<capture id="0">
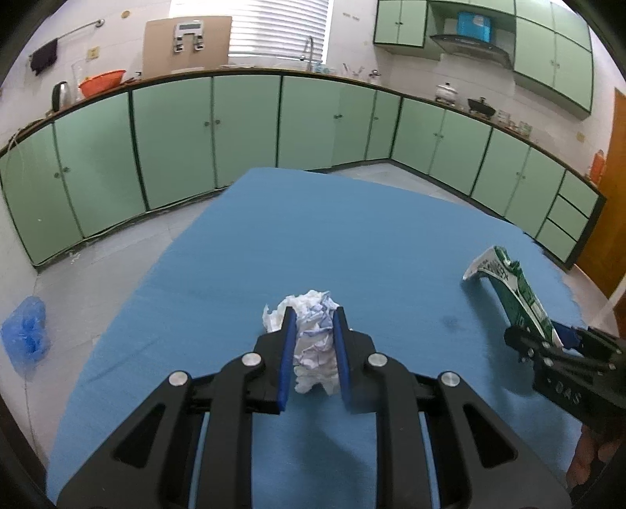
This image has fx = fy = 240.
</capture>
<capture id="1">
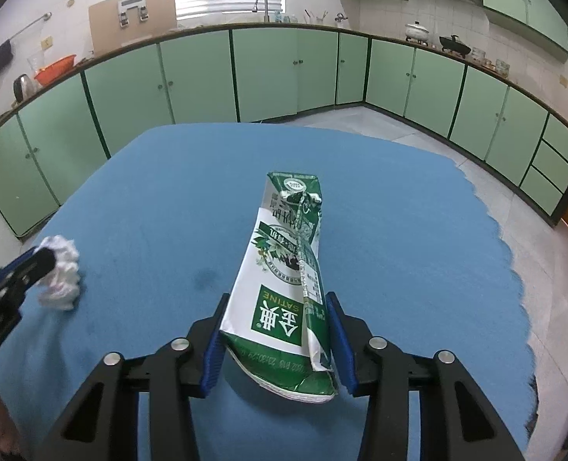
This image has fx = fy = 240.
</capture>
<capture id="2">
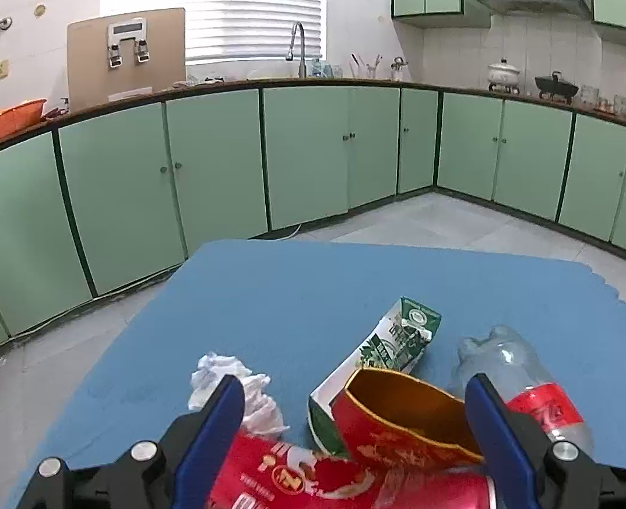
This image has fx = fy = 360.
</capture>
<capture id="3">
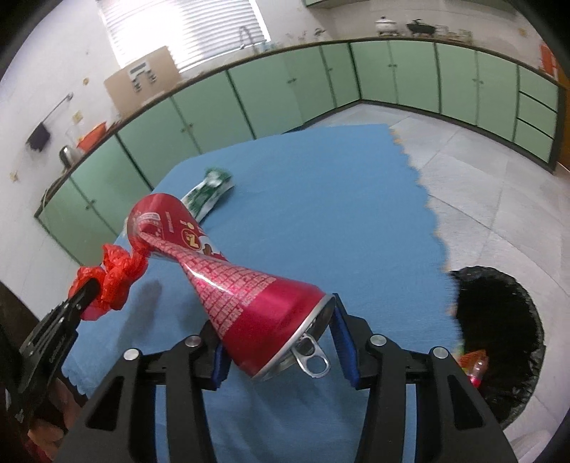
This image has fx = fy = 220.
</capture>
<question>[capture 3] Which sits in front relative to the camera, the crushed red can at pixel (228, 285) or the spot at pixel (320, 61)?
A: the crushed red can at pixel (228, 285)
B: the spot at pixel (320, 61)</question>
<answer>A: the crushed red can at pixel (228, 285)</answer>
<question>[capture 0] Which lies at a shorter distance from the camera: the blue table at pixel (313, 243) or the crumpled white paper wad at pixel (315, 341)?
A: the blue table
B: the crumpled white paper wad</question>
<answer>B: the crumpled white paper wad</answer>
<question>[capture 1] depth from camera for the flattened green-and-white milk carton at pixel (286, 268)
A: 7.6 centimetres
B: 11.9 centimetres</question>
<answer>B: 11.9 centimetres</answer>
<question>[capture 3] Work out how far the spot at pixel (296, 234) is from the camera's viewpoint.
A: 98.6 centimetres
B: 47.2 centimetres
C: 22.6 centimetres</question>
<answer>C: 22.6 centimetres</answer>
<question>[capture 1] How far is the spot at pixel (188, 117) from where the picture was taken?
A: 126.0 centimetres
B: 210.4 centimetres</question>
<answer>A: 126.0 centimetres</answer>
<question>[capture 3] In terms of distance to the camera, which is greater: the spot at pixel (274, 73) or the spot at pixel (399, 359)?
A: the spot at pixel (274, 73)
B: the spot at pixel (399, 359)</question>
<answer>A: the spot at pixel (274, 73)</answer>
